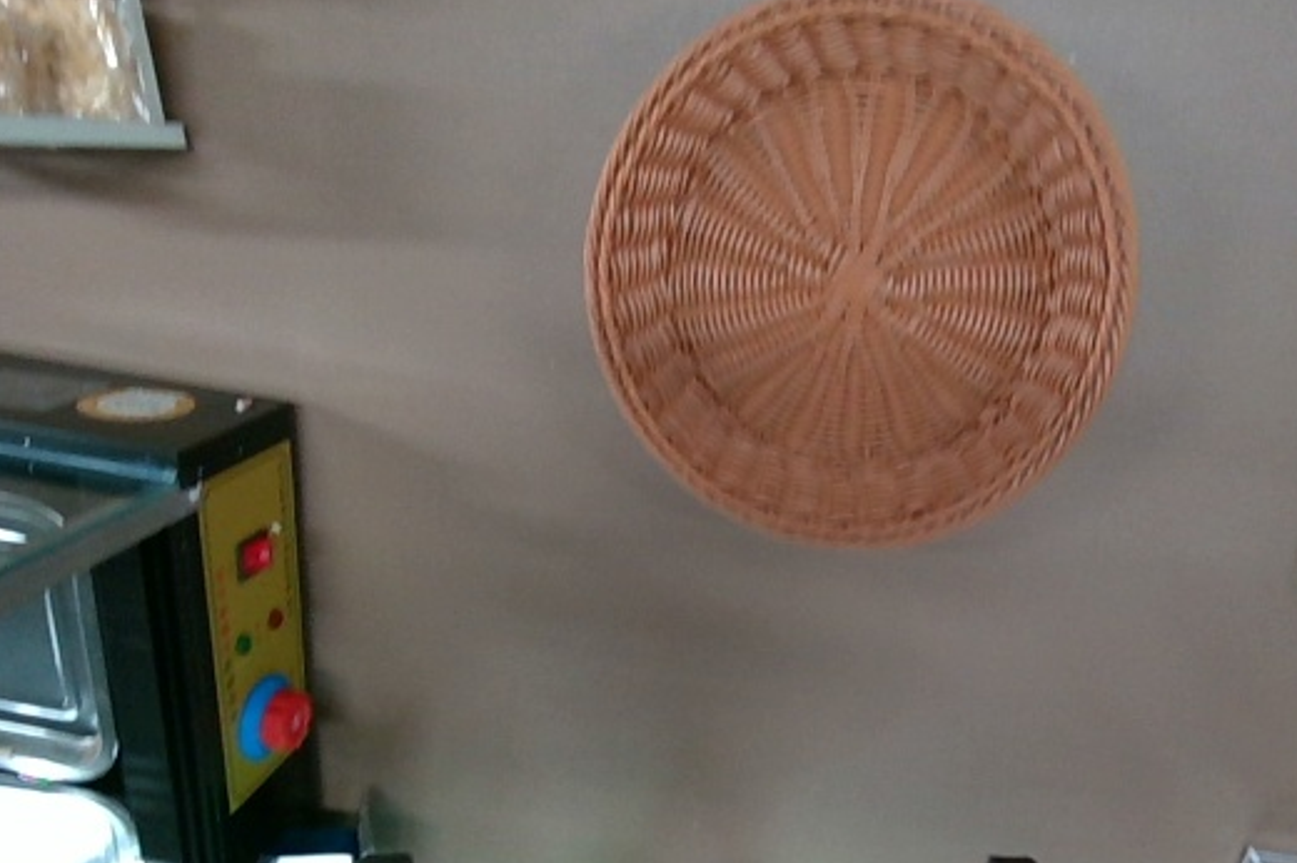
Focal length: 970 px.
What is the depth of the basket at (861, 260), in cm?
51.1
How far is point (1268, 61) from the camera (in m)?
0.506
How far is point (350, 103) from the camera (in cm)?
56.1
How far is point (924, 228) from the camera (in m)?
0.544
